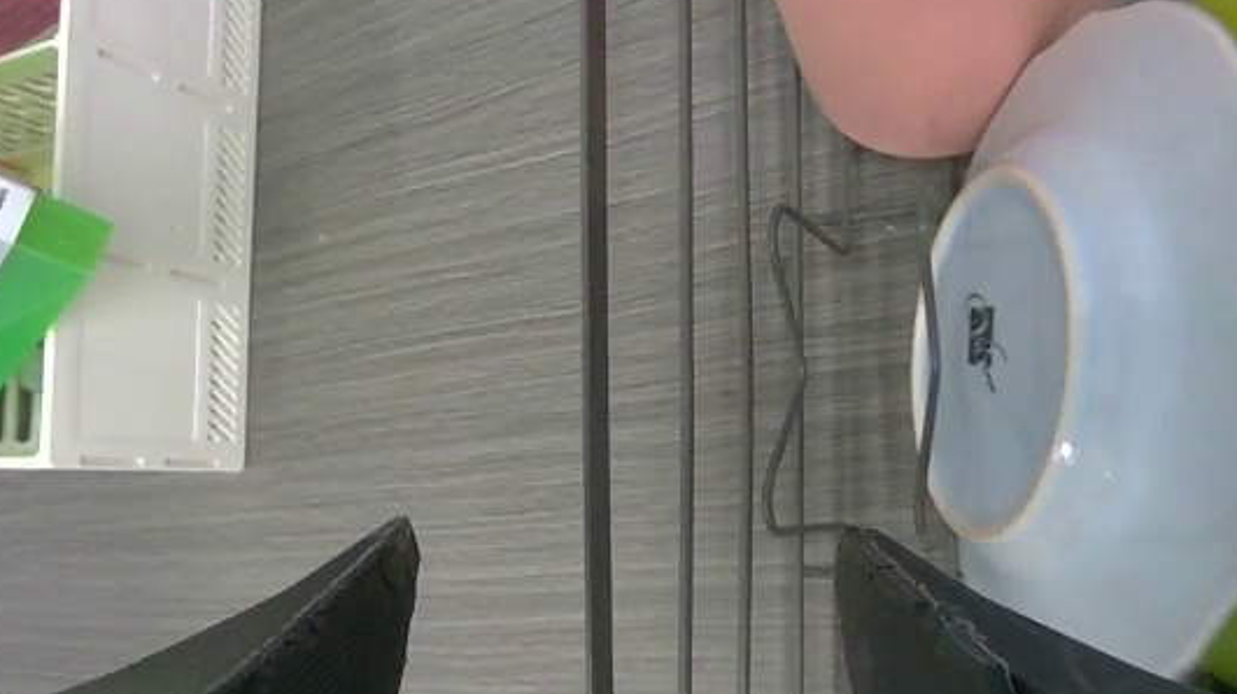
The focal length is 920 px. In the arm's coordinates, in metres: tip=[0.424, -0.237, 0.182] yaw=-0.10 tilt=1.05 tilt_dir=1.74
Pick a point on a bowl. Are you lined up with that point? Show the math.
Bowl: pixel (1128, 257)
Spot straight below the gripper: (848, 541)
Offset right in the image ~ 0.076 m
Offset up in the image ~ 0.051 m
Image right, in the arm's axes = (cos(yaw), sin(yaw)) = (cos(-0.10), sin(-0.10)) = (0.995, -0.100)
Image up, in the arm's axes = (-sin(yaw), cos(yaw)) = (0.100, 0.995)
Move = offset right * image right + offset up * image up = 0.076 * (0.995, -0.100) + 0.051 * (0.100, 0.995) = (0.081, 0.043) m
Goal = tip + move = (0.424, -0.237) + (0.081, 0.043) = (0.505, -0.194) m
Distance to move = sqrt(0.081**2 + 0.043**2) = 0.092 m
Lined up (within 0.02 m)? 0.092 >= 0.02, so no
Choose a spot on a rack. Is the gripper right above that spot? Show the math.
Rack: pixel (844, 220)
Spot straight below the gripper: (848, 541)
Offset right in the image ~ 0.003 m
Offset up in the image ~ 0.105 m
Image right, in the arm's axes = (cos(yaw), sin(yaw)) = (cos(-0.10), sin(-0.10)) = (0.995, -0.100)
Image up, in the arm's axes = (-sin(yaw), cos(yaw)) = (0.100, 0.995)
Move = offset right * image right + offset up * image up = 0.003 * (0.995, -0.100) + 0.105 * (0.100, 0.995) = (0.013, 0.104) m
Goal = tip + move = (0.424, -0.237) + (0.013, 0.104) = (0.437, -0.133) m
Distance to move = sqrt(0.013**2 + 0.104**2) = 0.105 m
Lined up (within 0.02 m)? 0.105 >= 0.02, so no
